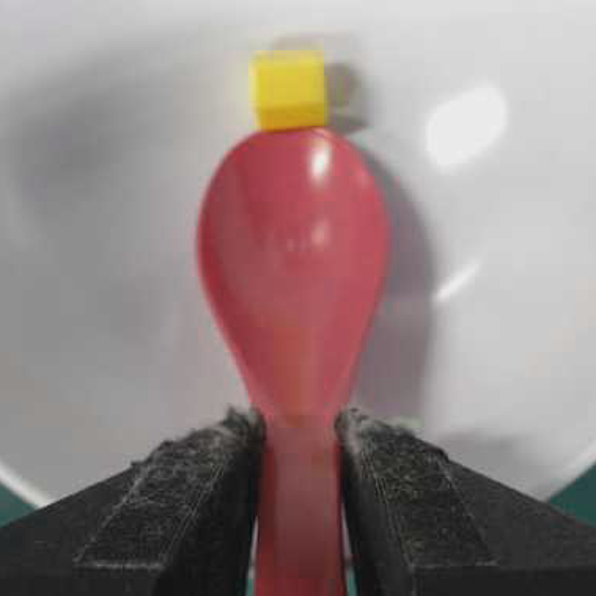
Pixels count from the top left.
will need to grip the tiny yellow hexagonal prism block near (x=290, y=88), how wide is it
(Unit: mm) 16
